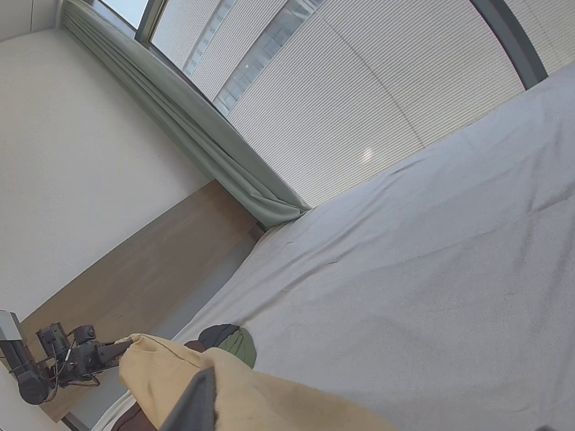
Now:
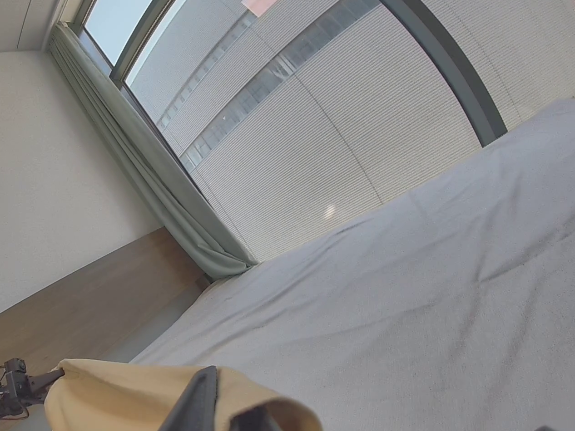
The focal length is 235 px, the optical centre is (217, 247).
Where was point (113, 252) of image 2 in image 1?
[169, 209]
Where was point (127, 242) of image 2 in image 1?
[180, 199]
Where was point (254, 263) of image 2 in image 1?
[307, 208]
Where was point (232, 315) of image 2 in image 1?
[300, 256]
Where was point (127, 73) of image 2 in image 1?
[152, 32]
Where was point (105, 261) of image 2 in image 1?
[163, 219]
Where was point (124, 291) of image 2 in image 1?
[185, 246]
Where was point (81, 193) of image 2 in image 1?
[129, 158]
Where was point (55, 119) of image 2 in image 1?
[87, 90]
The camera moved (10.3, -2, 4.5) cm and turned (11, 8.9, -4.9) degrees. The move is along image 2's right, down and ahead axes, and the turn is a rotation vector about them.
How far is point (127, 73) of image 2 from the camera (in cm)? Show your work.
Match in image 1: (152, 32)
Lens distortion: too large to triangulate
Estimated depth ≈ 138.4 cm
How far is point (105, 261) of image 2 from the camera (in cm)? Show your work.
Match in image 1: (163, 219)
Lens distortion: too large to triangulate
Estimated depth ≈ 112.8 cm
